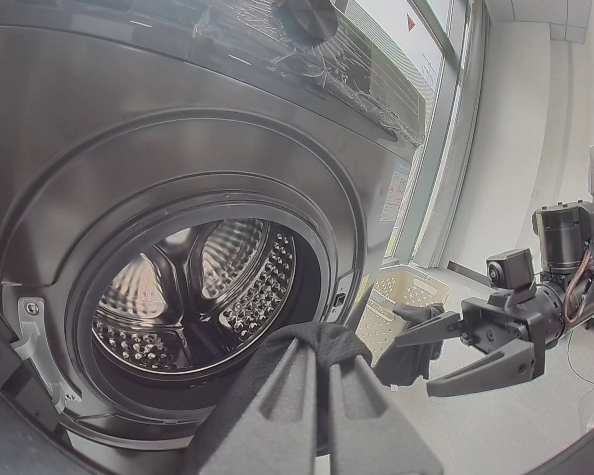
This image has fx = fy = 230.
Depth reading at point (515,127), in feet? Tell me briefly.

Close to 5 feet.

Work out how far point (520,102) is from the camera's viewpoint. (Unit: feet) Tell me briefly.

I'd estimate 5 feet.

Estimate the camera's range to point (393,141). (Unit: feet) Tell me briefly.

Depth: 1 foot.

